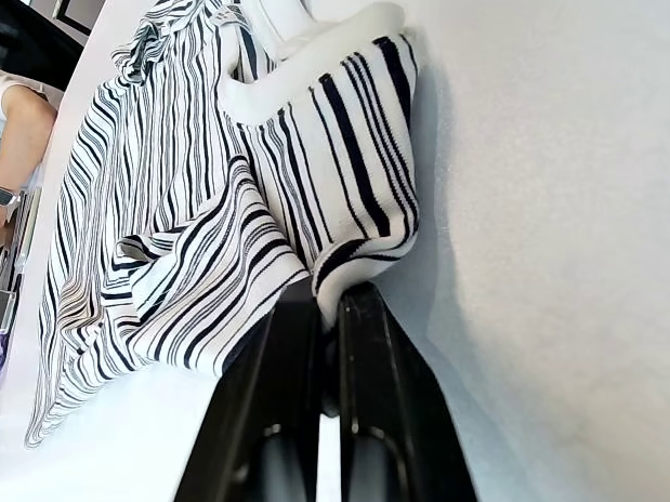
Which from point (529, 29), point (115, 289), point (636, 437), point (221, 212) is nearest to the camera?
point (636, 437)

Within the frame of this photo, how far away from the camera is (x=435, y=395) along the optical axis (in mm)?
56

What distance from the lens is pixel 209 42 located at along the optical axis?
21.9cm

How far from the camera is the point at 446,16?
4.35 inches

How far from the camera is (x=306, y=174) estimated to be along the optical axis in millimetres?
112

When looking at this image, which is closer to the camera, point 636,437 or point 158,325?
point 636,437

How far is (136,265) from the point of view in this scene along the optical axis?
191 millimetres

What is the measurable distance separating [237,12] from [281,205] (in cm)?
14.5

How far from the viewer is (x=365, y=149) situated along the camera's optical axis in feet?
0.329

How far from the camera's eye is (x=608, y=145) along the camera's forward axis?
0.075 meters

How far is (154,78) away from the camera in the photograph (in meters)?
0.286

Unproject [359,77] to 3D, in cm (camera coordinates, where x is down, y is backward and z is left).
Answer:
(-5.4, -10.5, -0.8)

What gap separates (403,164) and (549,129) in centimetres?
3.7

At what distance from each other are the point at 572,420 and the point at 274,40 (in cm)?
18.6

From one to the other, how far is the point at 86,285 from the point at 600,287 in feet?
1.123

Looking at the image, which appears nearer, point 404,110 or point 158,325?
point 404,110

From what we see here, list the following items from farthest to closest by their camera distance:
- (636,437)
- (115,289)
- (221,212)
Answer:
(115,289) → (221,212) → (636,437)

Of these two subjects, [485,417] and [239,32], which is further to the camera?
[239,32]

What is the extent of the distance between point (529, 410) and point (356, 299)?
4.7 cm

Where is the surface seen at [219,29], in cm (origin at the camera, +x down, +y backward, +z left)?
(-13.6, -21.2, 7.1)

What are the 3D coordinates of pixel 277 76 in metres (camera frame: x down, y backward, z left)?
(-0.070, -0.136, 0.023)

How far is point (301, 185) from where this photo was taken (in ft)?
0.371

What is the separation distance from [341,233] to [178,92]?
21.4cm
